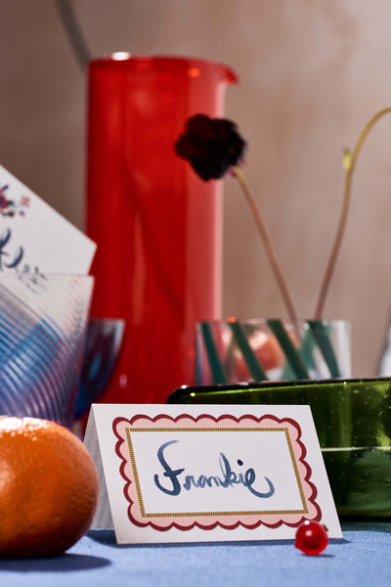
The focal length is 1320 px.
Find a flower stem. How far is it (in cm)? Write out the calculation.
Position in the image: (267, 242)
Opposite edges: (238, 165), (296, 322)
Size in the image = √((296 − 238)² + (322 − 165)²) = 167 px
Real size ≈ 10.1 cm
Distance from the camera = focal length × real size ÷ size in the image = 1320 × 10.1 ÷ 167 = 79.8 cm
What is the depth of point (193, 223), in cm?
82.5
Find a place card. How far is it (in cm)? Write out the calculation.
Position in the image: (207, 473)
Opposite edges: (96, 465), (326, 478)
Size in the image = √((326 − 96)² + (478 − 465)²) = 230 px
Real size ≈ 9.1 cm
Distance from the camera = focal length × real size ÷ size in the image = 1320 × 9.1 ÷ 230 = 52.2 cm
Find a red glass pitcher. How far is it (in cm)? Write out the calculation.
Position in the image: (153, 217)
Opposite edges: (148, 56), (156, 402)
Size in the image = √((156 − 148)² + (402 − 56)²) = 346 px
Real size ≈ 21.5 cm
Distance from the camera = focal length × real size ÷ size in the image = 1320 × 21.5 ÷ 346 = 82.0 cm
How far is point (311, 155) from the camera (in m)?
0.981
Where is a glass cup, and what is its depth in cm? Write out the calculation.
Position in the image: (272, 349)
Opposite edges: (197, 351), (350, 347)
Size in the image = √((350 − 197)² + (351 − 347)²) = 153 px
Real size ≈ 8.0 cm
Distance from the camera = focal length × real size ÷ size in the image = 1320 × 8.0 ÷ 153 = 69.0 cm
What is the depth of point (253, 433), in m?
0.534
